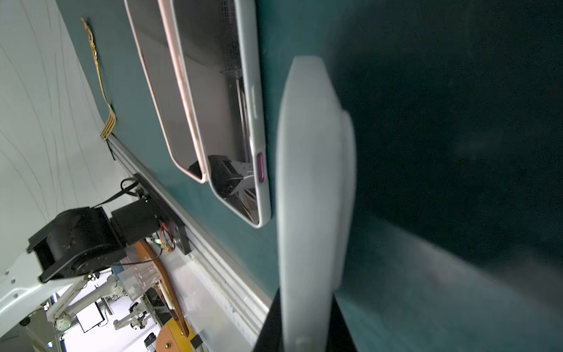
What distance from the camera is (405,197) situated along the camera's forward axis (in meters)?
0.095

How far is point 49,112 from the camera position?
0.533 meters

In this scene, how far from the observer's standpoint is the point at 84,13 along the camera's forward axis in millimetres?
358

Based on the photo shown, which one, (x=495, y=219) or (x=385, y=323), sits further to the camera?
(x=385, y=323)

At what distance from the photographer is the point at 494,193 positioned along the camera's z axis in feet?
0.237

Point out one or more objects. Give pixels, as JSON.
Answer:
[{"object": "phone", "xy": [306, 181]}]

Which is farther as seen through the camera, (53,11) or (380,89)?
(53,11)

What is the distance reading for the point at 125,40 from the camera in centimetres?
26.9

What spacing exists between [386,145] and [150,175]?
43.3cm

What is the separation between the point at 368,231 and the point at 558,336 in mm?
69

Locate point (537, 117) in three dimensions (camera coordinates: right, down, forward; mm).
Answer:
(71, -15, 59)

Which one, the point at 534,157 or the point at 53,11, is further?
the point at 53,11

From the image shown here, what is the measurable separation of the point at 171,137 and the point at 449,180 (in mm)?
241

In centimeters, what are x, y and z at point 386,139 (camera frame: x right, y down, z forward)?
(4.3, -1.4, 9.2)

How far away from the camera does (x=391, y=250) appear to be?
0.360 feet

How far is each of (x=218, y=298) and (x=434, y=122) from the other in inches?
15.02

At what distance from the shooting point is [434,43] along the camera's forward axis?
0.070 metres

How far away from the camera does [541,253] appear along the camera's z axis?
0.225ft
